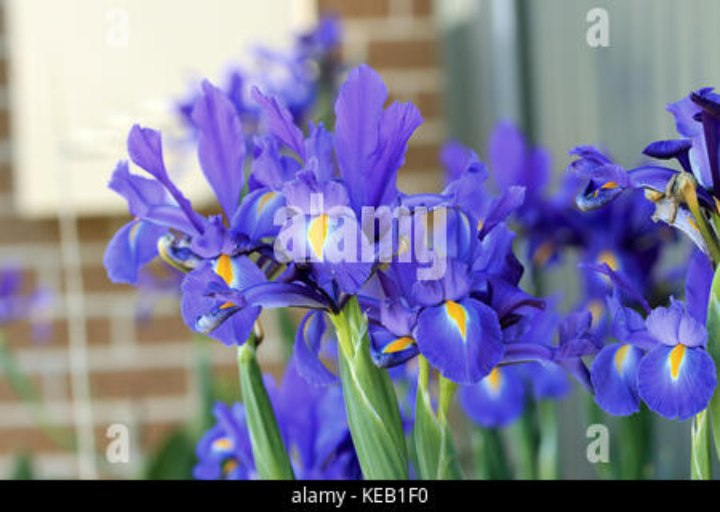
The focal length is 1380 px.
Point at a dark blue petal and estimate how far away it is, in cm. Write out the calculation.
Location: (220, 146)
Endpoints: (207, 80), (231, 216)
Apparent size = √((231 - 207)² + (216 - 80)²) = 138 px
Actual size ≈ 6.5 cm
Distance = focal length · actual size / apparent size = 1380 · 6.5 / 138 = 65.0 cm
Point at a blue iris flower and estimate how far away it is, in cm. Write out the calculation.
Location: (296, 428)
Endpoints: (197, 447), (346, 426)
Apparent size = √((346 - 197)² + (447 - 426)²) = 150 px
Actual size ≈ 8.0 cm
Distance = focal length · actual size / apparent size = 1380 · 8.0 / 150 = 73.6 cm
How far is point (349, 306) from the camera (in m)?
0.609
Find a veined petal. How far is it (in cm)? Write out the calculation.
Location: (359, 128)
Endpoints: (354, 205), (362, 66)
Apparent size = √((362 - 354)² + (205 - 66)²) = 139 px
Actual size ≈ 6.1 cm
Distance = focal length · actual size / apparent size = 1380 · 6.1 / 139 = 60.6 cm
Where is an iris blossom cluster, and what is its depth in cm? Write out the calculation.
Location: (317, 229)
Endpoints: (116, 172), (581, 344)
Apparent size = √((581 - 116)² + (344 - 172)²) = 496 px
Actual size ≈ 22.0 cm
Distance = focal length · actual size / apparent size = 1380 · 22.0 / 496 = 61.2 cm
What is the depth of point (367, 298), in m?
0.618
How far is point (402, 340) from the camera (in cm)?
60.9
